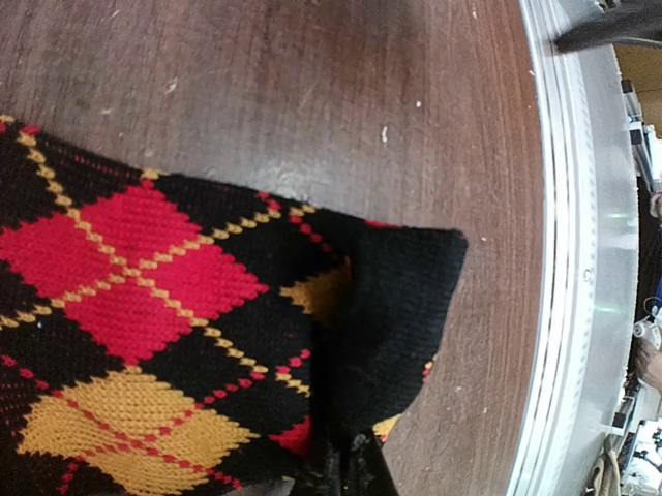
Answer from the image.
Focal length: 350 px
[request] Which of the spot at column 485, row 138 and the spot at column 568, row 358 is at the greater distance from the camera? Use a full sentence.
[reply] Between the spot at column 485, row 138 and the spot at column 568, row 358, the more distant from the lens is the spot at column 568, row 358.
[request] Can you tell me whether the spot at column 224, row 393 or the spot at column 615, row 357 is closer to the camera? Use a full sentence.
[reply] Of the spot at column 224, row 393 and the spot at column 615, row 357, the one in front from the camera's view is the spot at column 224, row 393.
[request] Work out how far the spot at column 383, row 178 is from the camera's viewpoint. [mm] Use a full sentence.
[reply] The spot at column 383, row 178 has a depth from the camera of 106 mm.
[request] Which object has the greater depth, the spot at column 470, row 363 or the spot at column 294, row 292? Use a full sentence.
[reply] Of the spot at column 470, row 363 and the spot at column 294, row 292, the one farther from the camera is the spot at column 470, row 363.
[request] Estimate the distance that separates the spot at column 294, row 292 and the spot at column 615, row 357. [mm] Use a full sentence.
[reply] In the real scene, the spot at column 294, row 292 and the spot at column 615, row 357 are separated by 535 mm, point to point.
